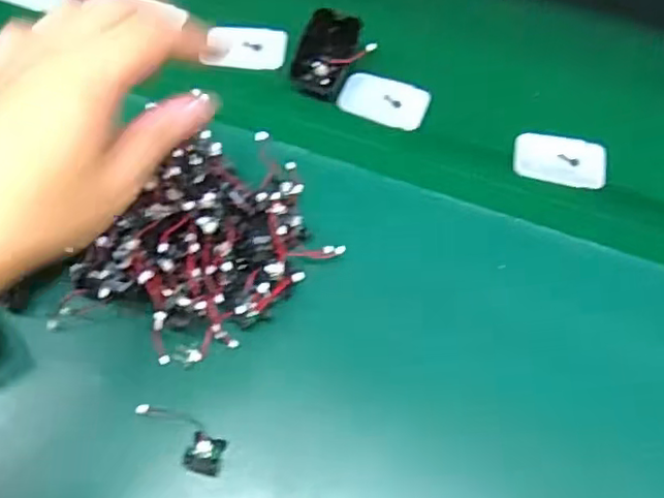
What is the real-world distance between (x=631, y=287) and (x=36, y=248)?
38.3cm

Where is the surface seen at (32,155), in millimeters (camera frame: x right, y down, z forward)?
(-116, -36, 263)

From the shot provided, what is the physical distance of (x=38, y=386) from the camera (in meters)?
0.455

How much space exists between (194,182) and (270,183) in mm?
54

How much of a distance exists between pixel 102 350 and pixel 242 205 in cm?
13.8

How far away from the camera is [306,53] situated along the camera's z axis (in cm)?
55.4

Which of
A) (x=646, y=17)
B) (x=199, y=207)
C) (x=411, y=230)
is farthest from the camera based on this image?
(x=646, y=17)

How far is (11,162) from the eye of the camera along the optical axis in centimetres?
26.0

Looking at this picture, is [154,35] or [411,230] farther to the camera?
[411,230]

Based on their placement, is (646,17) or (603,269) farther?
(646,17)

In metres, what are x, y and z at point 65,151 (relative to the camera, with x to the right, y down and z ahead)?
(-0.106, -0.039, 0.270)

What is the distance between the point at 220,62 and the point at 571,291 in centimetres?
34.2

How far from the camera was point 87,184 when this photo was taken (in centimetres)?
28.6

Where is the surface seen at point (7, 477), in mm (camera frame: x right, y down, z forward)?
(-211, 149, 442)

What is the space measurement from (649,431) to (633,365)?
0.046 meters

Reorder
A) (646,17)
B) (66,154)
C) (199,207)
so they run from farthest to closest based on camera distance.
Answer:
(646,17) → (199,207) → (66,154)

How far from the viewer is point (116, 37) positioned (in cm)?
29.4

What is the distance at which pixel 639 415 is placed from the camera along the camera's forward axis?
1.505 ft

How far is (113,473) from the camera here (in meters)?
0.470

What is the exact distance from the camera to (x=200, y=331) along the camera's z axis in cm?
44.8

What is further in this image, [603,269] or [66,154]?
[603,269]

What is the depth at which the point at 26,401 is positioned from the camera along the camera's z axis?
1.483 feet

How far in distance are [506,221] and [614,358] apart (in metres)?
0.123
